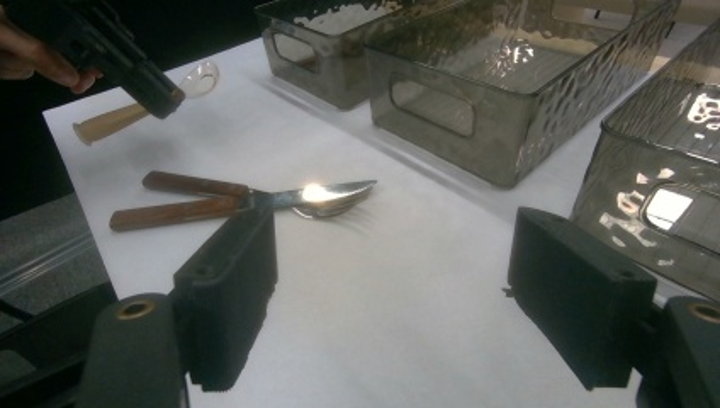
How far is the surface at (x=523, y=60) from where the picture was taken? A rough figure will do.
42 centimetres.

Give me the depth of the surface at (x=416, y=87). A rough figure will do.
29 centimetres.

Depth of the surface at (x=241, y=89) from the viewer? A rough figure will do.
44 centimetres.

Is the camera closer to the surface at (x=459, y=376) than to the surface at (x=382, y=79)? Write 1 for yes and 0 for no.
1

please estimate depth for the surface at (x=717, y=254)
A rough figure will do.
18 centimetres.

